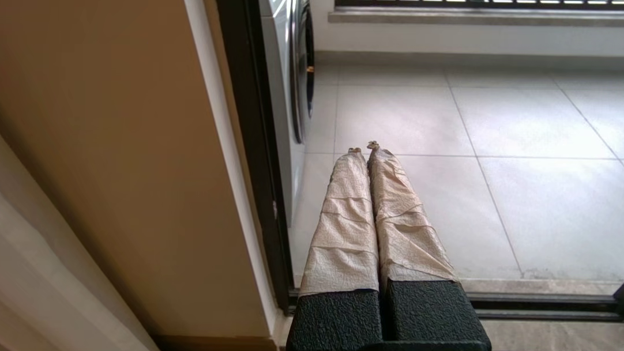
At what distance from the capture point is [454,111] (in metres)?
1.770

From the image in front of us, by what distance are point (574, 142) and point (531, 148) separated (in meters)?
0.213

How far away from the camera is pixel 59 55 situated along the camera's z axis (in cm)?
44.7

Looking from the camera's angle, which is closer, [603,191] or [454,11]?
[603,191]

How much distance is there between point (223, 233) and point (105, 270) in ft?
0.890

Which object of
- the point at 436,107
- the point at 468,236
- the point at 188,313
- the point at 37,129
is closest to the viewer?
the point at 37,129

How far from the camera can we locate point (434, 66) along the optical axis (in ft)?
6.844

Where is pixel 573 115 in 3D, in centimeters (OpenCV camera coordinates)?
(125.7, -28.8, 172.2)

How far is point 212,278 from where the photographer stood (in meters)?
0.740

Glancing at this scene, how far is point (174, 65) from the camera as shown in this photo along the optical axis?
448mm

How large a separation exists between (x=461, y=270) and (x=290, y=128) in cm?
68.8

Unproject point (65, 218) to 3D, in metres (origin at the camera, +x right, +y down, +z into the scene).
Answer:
(-0.403, 0.071, 0.637)

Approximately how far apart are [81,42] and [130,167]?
0.184 m

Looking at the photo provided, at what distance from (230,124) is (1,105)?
11.18 inches

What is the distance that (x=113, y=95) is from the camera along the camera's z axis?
1.569 ft

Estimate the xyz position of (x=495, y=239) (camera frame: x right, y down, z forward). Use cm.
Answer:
(62.2, 21.7, 122.3)

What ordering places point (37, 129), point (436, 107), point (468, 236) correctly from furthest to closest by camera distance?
point (436, 107), point (468, 236), point (37, 129)

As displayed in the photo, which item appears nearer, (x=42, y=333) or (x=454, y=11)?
(x=42, y=333)

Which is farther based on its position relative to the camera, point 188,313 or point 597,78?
point 597,78

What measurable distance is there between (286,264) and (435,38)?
5.338ft

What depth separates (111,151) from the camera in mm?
539

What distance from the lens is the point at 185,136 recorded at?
51.6cm

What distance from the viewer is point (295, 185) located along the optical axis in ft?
3.885
